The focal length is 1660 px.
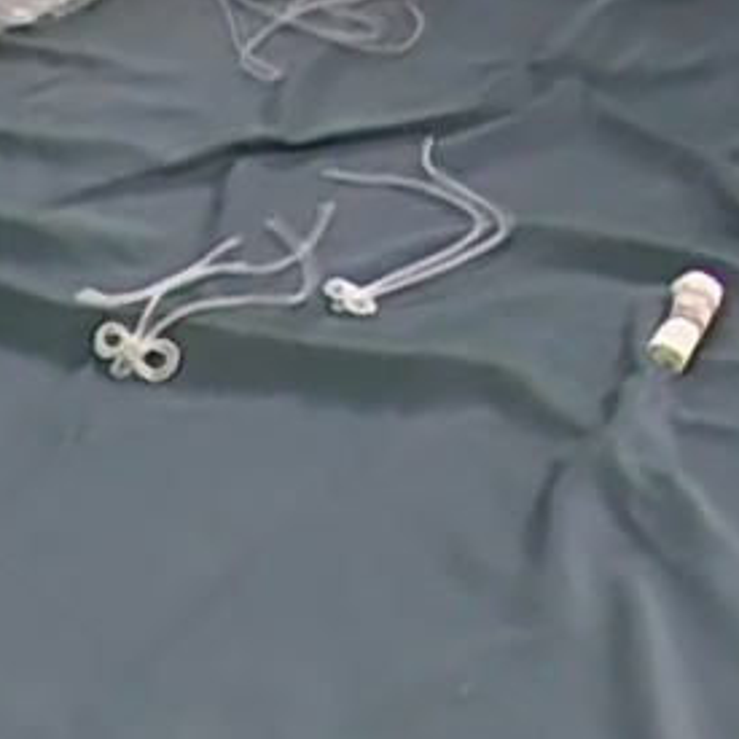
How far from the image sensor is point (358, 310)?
720mm

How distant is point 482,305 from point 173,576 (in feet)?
0.705

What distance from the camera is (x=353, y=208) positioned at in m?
0.804

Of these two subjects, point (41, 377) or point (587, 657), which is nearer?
point (587, 657)

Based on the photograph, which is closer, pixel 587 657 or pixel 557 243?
pixel 587 657

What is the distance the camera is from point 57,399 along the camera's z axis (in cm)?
66.0

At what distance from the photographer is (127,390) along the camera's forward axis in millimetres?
665

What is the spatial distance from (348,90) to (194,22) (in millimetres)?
111

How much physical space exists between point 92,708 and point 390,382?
0.211 metres

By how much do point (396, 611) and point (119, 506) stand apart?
0.378 ft

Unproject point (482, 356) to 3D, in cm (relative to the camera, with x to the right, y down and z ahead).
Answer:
(4.5, -0.6, 67.0)

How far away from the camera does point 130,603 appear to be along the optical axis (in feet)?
1.800

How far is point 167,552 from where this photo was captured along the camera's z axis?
1.906 ft

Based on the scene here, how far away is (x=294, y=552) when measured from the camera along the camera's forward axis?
1.906ft

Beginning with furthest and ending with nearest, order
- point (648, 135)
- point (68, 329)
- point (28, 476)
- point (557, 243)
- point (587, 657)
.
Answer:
1. point (648, 135)
2. point (557, 243)
3. point (68, 329)
4. point (28, 476)
5. point (587, 657)

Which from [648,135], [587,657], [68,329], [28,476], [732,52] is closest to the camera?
[587,657]

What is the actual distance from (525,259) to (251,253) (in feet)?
0.412

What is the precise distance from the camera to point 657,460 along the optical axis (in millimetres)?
608

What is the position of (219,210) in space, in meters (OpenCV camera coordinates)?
(-0.072, -0.076, 0.790)

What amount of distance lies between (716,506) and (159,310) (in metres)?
0.244

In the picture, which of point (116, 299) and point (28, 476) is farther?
point (116, 299)

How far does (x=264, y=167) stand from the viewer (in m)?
0.828

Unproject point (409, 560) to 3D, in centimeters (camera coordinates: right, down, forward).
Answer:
(1.4, 6.5, 57.7)
